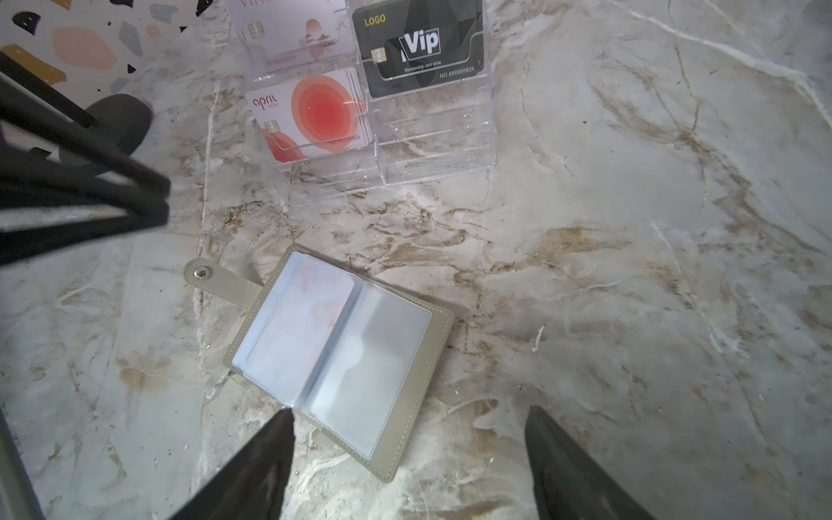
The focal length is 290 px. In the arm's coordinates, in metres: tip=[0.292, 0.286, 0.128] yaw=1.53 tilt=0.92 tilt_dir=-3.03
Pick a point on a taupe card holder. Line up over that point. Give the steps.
Taupe card holder: at (402, 436)
Going straight down, the gripper lands at: (443, 416)
Gap right in the image ≈ -0.025 m
Gap up in the image ≈ -0.010 m
Image right, in the arm's axes = (cos(yaw), sin(yaw)) = (cos(1.53), sin(1.53)) = (0.041, 0.999)
Image up, in the arm's axes = (-sin(yaw), cos(yaw)) = (-0.999, 0.041)
Move = gap right * image right + gap up * image up = -0.025 * (0.041, 0.999) + (-0.010) * (-0.999, 0.041) = (0.009, -0.025) m
New position = tip + move = (0.292, 0.286) + (0.009, -0.025) = (0.301, 0.261) m
Distance to move = sqrt(0.009^2 + (-0.025)^2) = 0.027 m
Lined up already (within 0.02 m)? 0.027 >= 0.02, so no
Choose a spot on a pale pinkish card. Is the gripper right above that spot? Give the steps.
Pale pinkish card: at (301, 333)
Going straight down, the gripper lands at: (443, 416)
Gap right in the image ≈ -0.104 m
Gap up in the image ≈ 0.052 m
Image right, in the arm's axes = (cos(yaw), sin(yaw)) = (cos(1.53), sin(1.53)) = (0.041, 0.999)
Image up, in the arm's axes = (-sin(yaw), cos(yaw)) = (-0.999, 0.041)
Move = gap right * image right + gap up * image up = -0.104 * (0.041, 0.999) + 0.052 * (-0.999, 0.041) = (-0.056, -0.102) m
New position = tip + move = (0.292, 0.286) + (-0.056, -0.102) = (0.236, 0.184) m
Distance to move = sqrt((-0.056)^2 + (-0.102)^2) = 0.116 m
Lined up (within 0.02 m)? 0.116 >= 0.02, so no
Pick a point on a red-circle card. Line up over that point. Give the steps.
Red-circle card: at (311, 115)
Going straight down, the gripper lands at: (443, 416)
Gap right in the image ≈ -0.095 m
Gap up in the image ≈ 0.207 m
Image right, in the arm's axes = (cos(yaw), sin(yaw)) = (cos(1.53), sin(1.53)) = (0.041, 0.999)
Image up, in the arm's axes = (-sin(yaw), cos(yaw)) = (-0.999, 0.041)
Move = gap right * image right + gap up * image up = -0.095 * (0.041, 0.999) + 0.207 * (-0.999, 0.041) = (-0.211, -0.086) m
New position = tip + move = (0.292, 0.286) + (-0.211, -0.086) = (0.081, 0.200) m
Distance to move = sqrt((-0.211)^2 + (-0.086)^2) = 0.228 m
Lined up already (within 0.02 m)? 0.228 >= 0.02, so no
